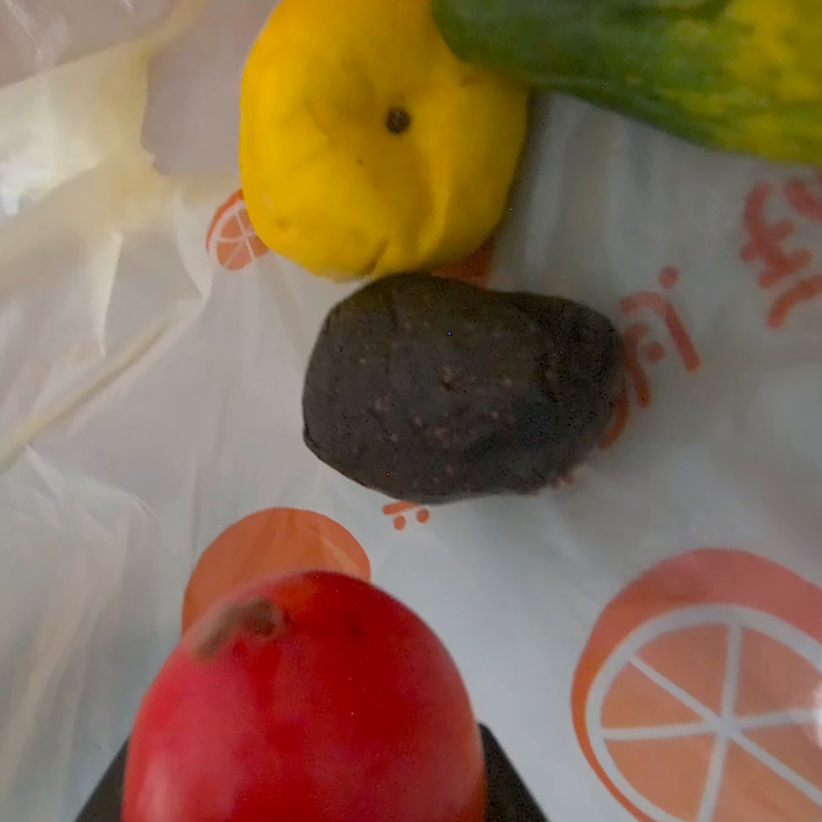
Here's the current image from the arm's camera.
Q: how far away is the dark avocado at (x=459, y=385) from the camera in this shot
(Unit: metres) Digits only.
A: 0.123
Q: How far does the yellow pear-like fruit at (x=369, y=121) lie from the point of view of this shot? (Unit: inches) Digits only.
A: 5.3
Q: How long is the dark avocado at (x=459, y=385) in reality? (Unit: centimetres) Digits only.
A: 7.2
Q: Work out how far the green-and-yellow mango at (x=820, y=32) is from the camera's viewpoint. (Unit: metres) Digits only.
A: 0.069
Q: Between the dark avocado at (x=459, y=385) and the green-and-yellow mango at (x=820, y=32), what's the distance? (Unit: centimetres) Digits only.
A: 7.2
